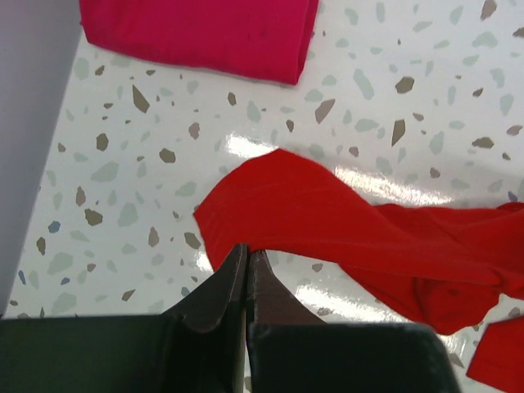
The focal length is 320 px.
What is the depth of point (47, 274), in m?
0.35
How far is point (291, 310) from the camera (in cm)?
7.7
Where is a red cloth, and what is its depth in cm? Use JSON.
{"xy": [254, 38], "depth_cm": 29.3}
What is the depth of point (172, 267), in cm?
33.5
